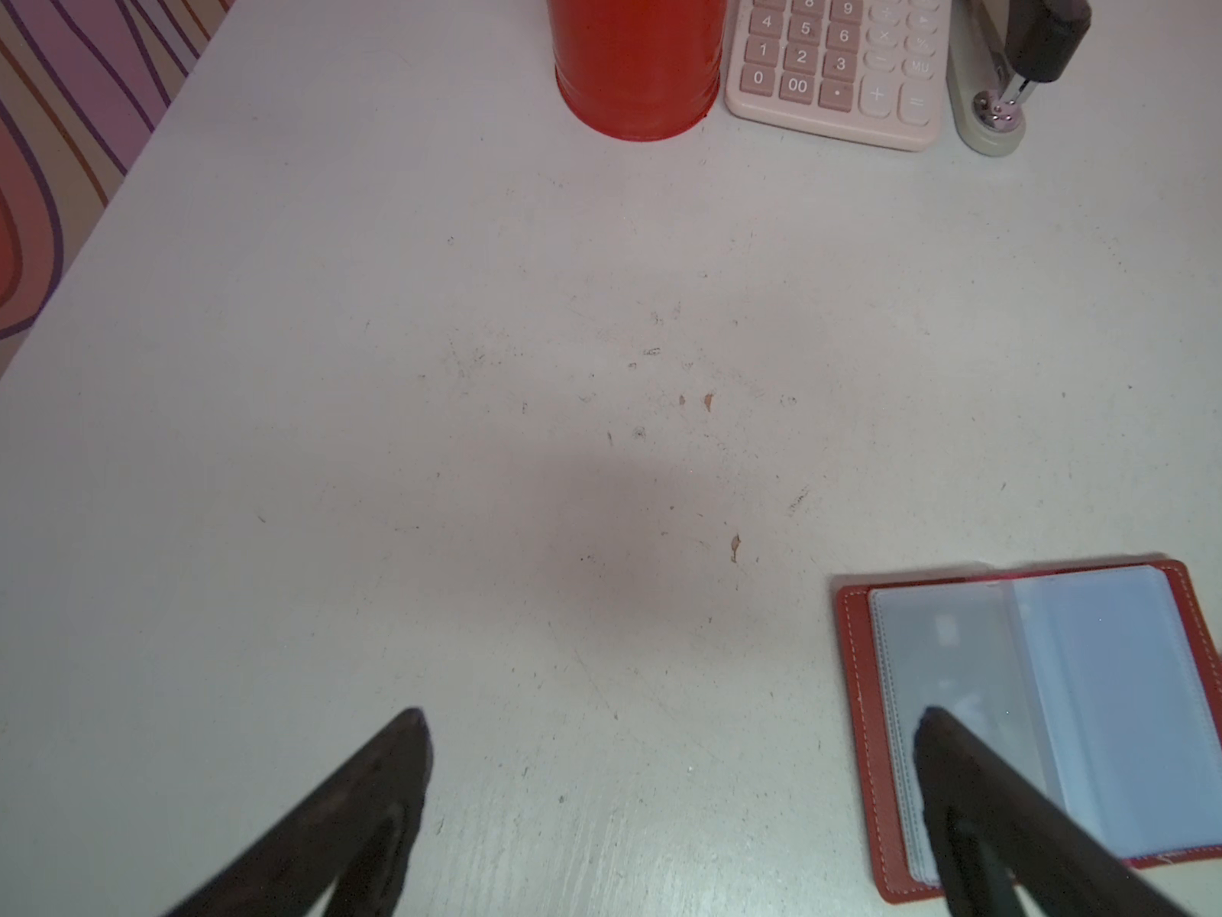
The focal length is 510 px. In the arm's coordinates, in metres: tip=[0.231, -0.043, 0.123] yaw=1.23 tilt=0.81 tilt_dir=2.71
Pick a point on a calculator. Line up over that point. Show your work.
Calculator: pixel (832, 72)
Going straight down, the gripper lands at: (643, 688)
Gap right in the picture ≈ 0.095 m
Gap up in the picture ≈ 0.286 m
Picture right, in the arm's axes = (cos(yaw), sin(yaw)) = (cos(1.23), sin(1.23)) = (0.334, 0.942)
Picture up, in the arm's axes = (-sin(yaw), cos(yaw)) = (-0.942, 0.334)
Move = gap right × picture right + gap up × picture up = 0.095 × (0.334, 0.942) + 0.286 × (-0.942, 0.334) = (-0.238, 0.185) m
New position = tip + move = (0.231, -0.043) + (-0.238, 0.185) = (-0.007, 0.142) m
Length of the move = √((-0.238)² + 0.185²) = 0.301 m
Lined up before moving (within 0.02 m)? 0.301 ≥ 0.02, so no
